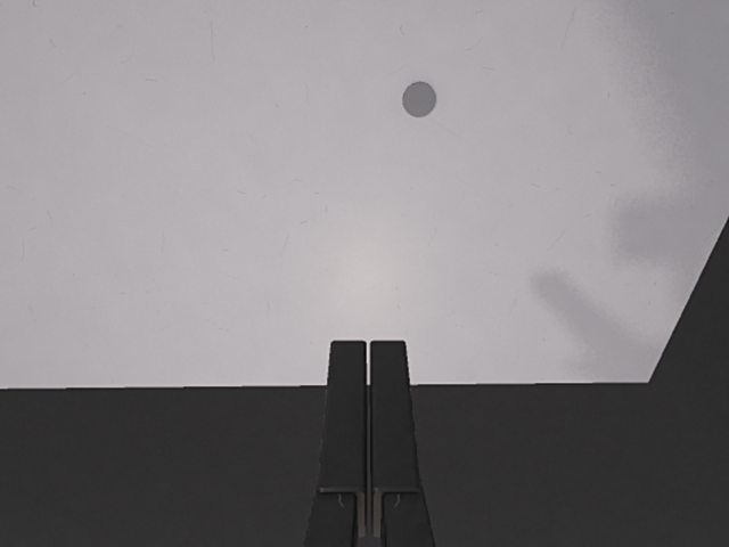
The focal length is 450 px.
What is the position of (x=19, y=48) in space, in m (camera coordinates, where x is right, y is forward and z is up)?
(-0.213, 0.278, 0.139)

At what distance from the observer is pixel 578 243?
0.351 m

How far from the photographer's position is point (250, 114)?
11.74 inches

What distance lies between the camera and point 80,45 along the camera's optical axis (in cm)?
27.6

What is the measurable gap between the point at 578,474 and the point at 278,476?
4.114ft

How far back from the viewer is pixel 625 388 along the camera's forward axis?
1.555 metres

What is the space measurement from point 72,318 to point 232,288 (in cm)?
15.6

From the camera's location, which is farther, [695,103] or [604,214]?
[604,214]

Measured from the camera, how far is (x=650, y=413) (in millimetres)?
1630

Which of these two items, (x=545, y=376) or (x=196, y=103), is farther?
(x=545, y=376)

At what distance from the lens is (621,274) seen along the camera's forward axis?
36.7cm

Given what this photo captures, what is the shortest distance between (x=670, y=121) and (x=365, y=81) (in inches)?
7.97

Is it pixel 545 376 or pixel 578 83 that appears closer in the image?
pixel 578 83

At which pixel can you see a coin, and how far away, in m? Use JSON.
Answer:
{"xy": [419, 99], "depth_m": 0.289}

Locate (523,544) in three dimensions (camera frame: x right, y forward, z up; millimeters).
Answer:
(786, 2224, -1338)

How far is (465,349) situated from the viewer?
41.9 cm

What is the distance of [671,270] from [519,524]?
7.110ft

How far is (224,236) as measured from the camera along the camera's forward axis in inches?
13.90
